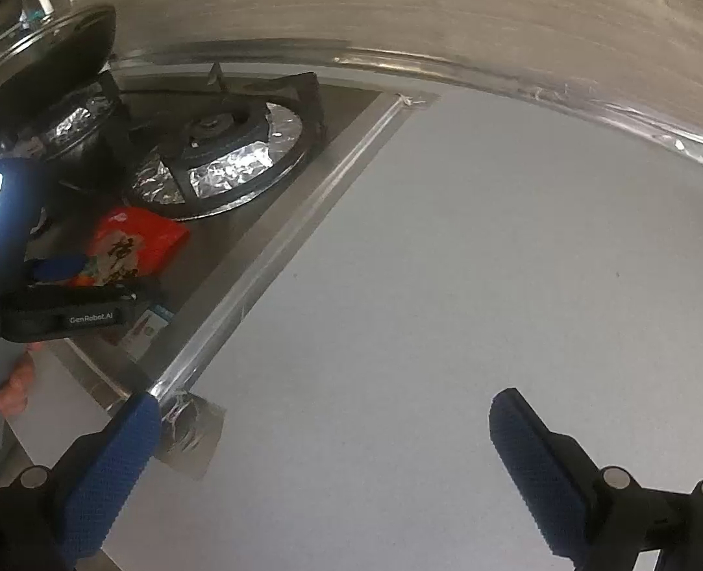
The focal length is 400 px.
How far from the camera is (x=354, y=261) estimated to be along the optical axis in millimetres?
290

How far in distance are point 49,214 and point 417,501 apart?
0.487 m

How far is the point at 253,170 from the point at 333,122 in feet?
0.358

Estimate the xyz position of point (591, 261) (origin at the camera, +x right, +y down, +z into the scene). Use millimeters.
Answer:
(185, -18, 270)

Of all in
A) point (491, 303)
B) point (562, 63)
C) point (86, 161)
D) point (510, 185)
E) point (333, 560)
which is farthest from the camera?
point (86, 161)

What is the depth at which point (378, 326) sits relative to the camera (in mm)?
256

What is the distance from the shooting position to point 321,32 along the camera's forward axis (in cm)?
49.3

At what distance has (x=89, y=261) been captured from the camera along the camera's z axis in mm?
289

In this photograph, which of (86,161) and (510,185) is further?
(86,161)

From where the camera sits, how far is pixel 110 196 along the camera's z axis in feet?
1.233

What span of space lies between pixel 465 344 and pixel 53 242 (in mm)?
412

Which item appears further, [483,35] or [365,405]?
[483,35]

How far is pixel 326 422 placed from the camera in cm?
22.1

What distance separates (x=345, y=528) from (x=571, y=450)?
0.486ft

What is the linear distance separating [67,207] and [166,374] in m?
0.296

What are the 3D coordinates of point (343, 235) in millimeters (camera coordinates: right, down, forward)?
(-6, -38, 306)

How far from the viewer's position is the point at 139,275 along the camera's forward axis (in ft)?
0.937

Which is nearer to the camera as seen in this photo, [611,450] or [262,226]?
[611,450]

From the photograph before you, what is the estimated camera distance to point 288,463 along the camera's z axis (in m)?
0.208

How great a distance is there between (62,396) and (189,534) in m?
0.154

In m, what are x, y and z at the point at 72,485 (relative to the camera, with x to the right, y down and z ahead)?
(-0.056, 0.041, 0.059)

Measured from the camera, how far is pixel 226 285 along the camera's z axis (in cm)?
27.9

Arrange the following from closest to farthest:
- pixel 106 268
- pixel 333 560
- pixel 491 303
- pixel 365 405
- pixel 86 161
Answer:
1. pixel 333 560
2. pixel 365 405
3. pixel 491 303
4. pixel 106 268
5. pixel 86 161
